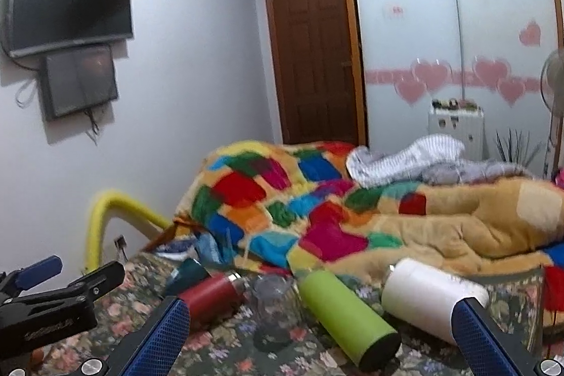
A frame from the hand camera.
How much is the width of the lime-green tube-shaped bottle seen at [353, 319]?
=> 6.3 cm
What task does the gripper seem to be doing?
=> Picking up or sorting bottles
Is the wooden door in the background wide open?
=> No, the wooden door looks closed.
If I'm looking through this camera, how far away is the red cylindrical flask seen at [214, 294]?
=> 46.5 cm
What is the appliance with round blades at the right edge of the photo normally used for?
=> It is used to blow air and keep people cool.
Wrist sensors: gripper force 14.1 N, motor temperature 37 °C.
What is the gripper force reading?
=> 14.1 N
